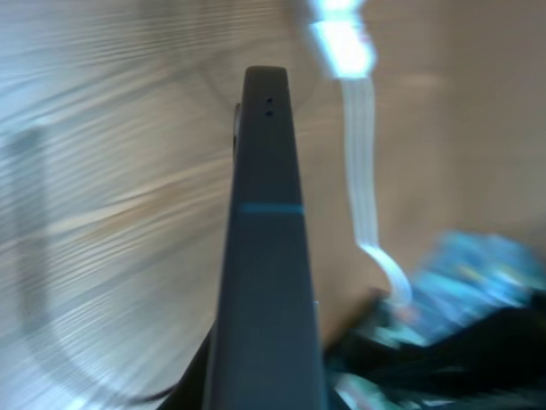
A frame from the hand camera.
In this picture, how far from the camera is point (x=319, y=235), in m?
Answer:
Roughly 0.598 metres
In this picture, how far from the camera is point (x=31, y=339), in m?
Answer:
Roughly 0.303 metres
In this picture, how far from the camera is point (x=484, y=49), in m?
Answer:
Roughly 0.822 metres
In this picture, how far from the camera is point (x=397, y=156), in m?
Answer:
Roughly 0.768 metres
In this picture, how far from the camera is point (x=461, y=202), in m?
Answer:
Roughly 0.984 metres
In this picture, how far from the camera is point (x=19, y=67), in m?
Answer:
Roughly 0.284 metres
